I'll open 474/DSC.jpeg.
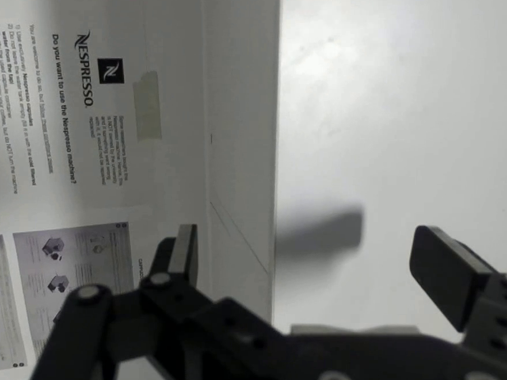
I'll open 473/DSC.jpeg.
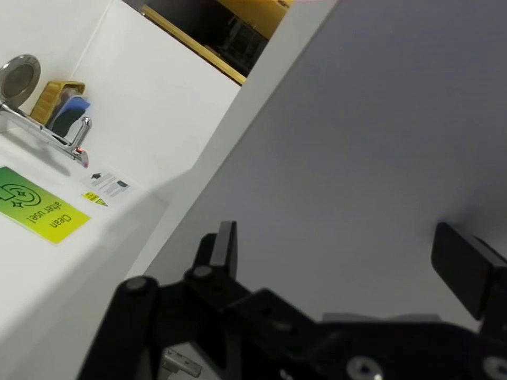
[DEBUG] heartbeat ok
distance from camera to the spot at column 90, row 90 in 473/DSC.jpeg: 147.5 centimetres
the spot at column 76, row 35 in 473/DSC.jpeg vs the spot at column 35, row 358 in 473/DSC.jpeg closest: the spot at column 35, row 358 in 473/DSC.jpeg
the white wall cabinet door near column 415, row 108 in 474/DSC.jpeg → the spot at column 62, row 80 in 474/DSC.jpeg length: 34.0 centimetres
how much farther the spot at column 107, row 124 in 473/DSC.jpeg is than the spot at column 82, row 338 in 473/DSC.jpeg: 74.0 centimetres
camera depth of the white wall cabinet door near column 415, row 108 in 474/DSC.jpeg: 17.5 centimetres
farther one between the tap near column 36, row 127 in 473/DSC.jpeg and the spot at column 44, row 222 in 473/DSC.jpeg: the tap near column 36, row 127 in 473/DSC.jpeg
